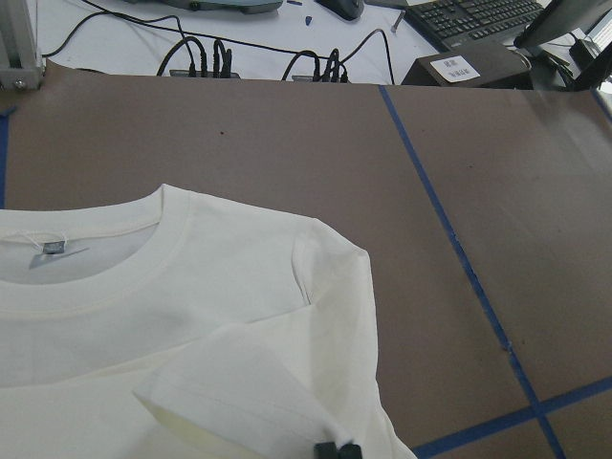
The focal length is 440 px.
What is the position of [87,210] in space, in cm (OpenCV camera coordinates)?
(-17.5, -1.7, 35.5)

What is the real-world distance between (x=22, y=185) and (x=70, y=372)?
0.157 metres

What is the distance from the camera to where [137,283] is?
33.6cm

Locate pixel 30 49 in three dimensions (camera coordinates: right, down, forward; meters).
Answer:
(-0.227, -0.151, 0.364)

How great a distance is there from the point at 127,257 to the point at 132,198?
0.056 m

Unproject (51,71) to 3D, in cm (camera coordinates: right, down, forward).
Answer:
(-23.8, -15.0, 41.3)

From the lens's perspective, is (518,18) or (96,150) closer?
(96,150)

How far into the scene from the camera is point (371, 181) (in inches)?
18.34

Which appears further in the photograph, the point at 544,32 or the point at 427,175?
the point at 544,32

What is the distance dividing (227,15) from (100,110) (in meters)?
0.391

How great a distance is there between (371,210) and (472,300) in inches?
5.06

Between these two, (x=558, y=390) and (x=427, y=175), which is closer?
(x=558, y=390)

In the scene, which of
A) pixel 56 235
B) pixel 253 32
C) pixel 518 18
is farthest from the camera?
pixel 518 18

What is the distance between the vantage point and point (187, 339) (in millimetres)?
325

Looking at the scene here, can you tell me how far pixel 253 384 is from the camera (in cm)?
19.4

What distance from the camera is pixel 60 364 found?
0.292 meters

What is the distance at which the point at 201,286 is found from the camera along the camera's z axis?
350mm

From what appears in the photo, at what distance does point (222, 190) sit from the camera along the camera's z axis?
40.4cm

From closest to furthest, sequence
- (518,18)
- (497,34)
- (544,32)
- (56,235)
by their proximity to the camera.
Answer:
(56,235)
(544,32)
(497,34)
(518,18)

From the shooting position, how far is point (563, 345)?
0.425 meters

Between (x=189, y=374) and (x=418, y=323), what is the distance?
0.786ft

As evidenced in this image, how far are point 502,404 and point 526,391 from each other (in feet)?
0.101

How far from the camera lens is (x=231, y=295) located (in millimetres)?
354
